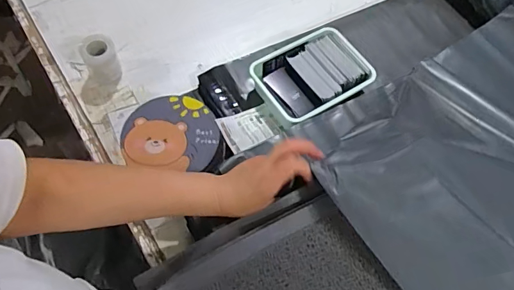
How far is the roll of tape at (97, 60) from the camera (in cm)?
66.8
